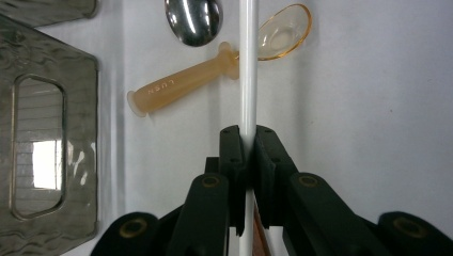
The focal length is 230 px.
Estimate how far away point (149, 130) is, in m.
0.176
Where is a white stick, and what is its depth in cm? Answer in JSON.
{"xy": [249, 74], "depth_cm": 8.6}
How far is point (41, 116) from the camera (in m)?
0.144
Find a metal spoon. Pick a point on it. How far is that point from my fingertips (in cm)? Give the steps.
Where the fingertips would meet: at (246, 143), depth ≈ 11.4 cm
Metal spoon: at (193, 15), depth ≈ 16.3 cm
Forward = object depth − fingertip depth = 16.3 − 11.4 = 4.9 cm
Right of the fingertips ≈ -3.3 cm
Down from the fingertips ≈ -8.7 cm
Straight-line distance = √(forward² + right² + down²) = √(4.9² + (-3.3)² + (-8.7)²) = 10.5 cm
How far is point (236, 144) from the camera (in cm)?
8.9
